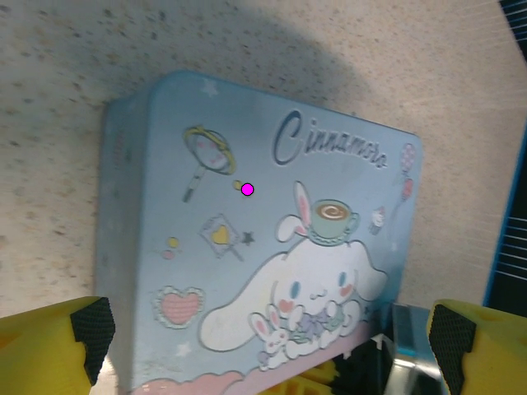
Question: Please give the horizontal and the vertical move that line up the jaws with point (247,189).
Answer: 0.3 in to the left, then 0.7 in up.

